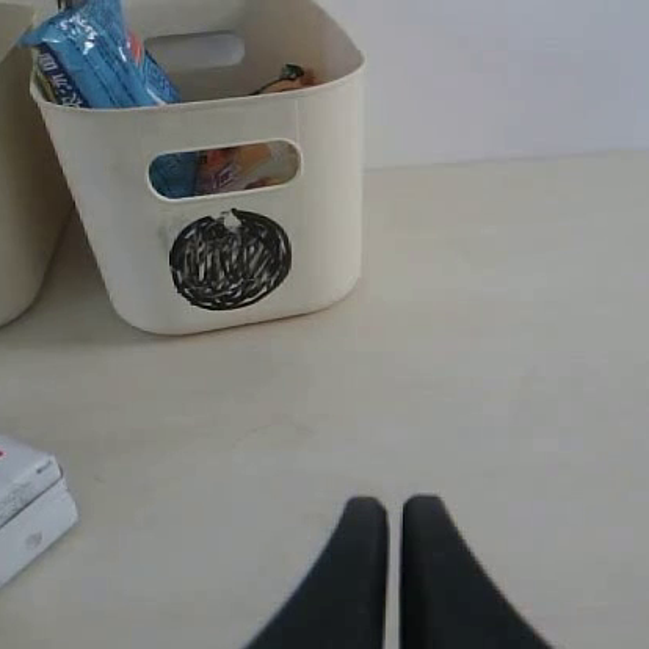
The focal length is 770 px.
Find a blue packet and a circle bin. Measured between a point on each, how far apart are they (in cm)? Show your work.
Blue packet: at (91, 63), depth ≈ 41.7 cm
Circle bin: at (159, 246), depth ≈ 42.1 cm
Gap in the image plane ≈ 10.3 cm
Depth gap = 42.1 - 41.7 = 0.4 cm
Total distance = √(gap in the image plane² + depth gap²) = √(10.3² + 0.4²) = 10.3 cm
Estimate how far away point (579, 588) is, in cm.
31.9
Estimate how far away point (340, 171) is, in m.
0.43
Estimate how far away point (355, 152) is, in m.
0.44
